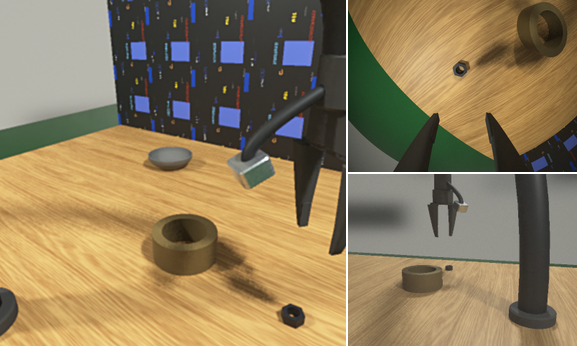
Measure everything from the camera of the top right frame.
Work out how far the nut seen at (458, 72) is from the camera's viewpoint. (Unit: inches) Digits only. 8.3
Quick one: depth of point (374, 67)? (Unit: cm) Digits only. 110.3
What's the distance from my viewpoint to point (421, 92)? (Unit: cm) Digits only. 24.3
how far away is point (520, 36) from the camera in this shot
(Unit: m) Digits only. 0.171
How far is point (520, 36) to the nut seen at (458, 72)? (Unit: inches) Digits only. 5.9
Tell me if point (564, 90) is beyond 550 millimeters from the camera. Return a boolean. False
